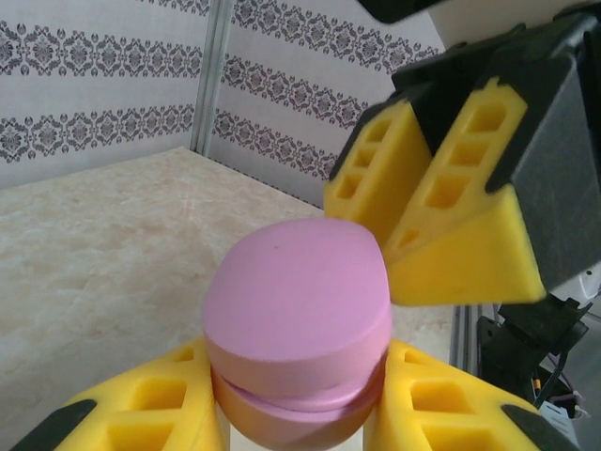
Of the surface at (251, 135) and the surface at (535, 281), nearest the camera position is the surface at (535, 281).
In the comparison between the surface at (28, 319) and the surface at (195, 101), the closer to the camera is the surface at (28, 319).
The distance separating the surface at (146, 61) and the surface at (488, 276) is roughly 809 mm.
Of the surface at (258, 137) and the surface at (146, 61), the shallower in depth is the surface at (146, 61).
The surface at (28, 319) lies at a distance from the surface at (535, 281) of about 458 mm.
